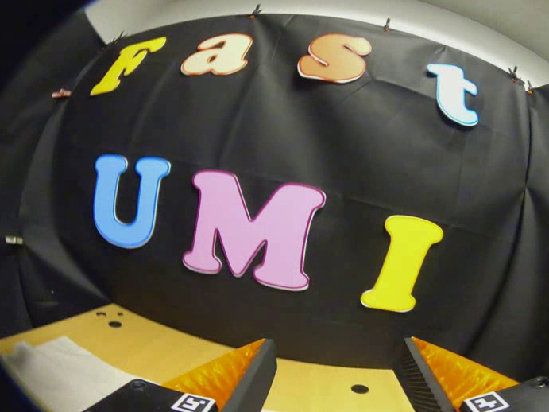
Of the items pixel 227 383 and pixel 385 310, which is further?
pixel 385 310

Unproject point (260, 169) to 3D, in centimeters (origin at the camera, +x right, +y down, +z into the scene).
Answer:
(-4.2, -12.3, 74.7)

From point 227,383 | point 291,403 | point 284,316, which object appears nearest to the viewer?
point 227,383

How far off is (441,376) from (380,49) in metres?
1.055

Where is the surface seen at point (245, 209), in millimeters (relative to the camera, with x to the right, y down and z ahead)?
(-86, 11, 743)

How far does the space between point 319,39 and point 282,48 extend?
0.493 ft

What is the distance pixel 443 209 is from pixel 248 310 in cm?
69.9

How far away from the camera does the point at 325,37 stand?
2.593 feet

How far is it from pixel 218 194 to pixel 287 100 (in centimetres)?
39.9

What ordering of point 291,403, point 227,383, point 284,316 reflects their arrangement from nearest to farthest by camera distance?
point 227,383 < point 291,403 < point 284,316

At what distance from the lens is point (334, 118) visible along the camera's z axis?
0.715m

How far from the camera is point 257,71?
802 mm

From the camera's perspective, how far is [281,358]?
71.9cm

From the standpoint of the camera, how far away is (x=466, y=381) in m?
0.054

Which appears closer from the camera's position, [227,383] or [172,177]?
[227,383]

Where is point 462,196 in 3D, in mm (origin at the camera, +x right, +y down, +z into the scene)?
(571, -50, 630)

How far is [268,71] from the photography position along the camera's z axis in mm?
799

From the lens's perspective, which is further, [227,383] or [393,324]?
[393,324]

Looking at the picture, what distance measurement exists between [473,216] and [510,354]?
0.649m

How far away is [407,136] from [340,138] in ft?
0.673

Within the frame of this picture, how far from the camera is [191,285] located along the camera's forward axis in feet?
2.521

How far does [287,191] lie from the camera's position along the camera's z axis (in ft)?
2.358

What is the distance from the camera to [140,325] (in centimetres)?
81.7
